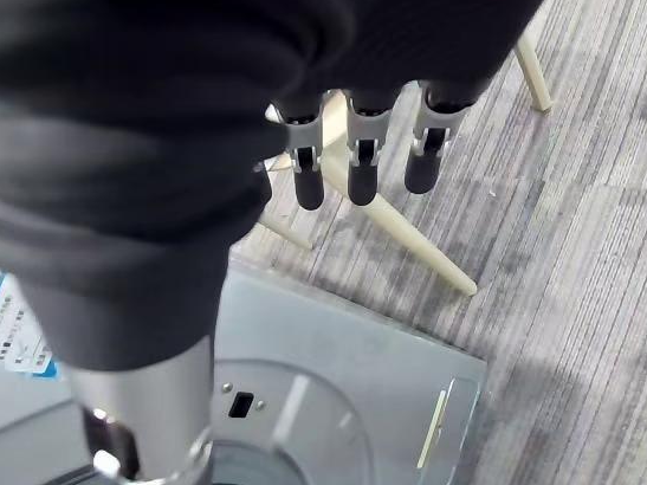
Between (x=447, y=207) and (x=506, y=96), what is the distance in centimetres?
21.1

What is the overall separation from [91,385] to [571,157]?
64.9 cm

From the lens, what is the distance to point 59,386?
0.19m

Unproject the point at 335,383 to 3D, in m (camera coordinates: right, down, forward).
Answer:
(0.009, 0.112, 0.293)

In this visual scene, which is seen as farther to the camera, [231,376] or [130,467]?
[231,376]

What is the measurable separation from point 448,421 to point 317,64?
46.7cm

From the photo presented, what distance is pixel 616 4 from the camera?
61.2 cm

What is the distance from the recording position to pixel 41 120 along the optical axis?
0.04 meters

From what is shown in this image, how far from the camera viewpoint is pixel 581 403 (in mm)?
448

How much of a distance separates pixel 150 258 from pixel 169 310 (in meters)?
0.01

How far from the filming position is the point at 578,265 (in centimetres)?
50.2

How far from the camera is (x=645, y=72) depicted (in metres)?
0.55

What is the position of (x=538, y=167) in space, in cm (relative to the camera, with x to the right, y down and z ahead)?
(31.6, -11.0, 58.2)

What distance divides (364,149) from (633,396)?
1.510ft

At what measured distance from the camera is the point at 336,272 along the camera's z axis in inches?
28.87

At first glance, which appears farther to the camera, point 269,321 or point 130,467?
point 269,321

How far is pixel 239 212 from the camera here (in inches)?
2.46

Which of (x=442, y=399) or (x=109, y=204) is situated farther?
(x=442, y=399)

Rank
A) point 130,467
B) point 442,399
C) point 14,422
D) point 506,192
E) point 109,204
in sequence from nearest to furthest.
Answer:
point 109,204
point 130,467
point 14,422
point 442,399
point 506,192

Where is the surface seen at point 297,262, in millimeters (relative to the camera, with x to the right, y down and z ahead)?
(-56, 43, 805)

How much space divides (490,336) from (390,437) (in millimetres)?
241

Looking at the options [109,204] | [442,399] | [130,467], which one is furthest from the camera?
[442,399]

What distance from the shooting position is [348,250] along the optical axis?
2.419 ft
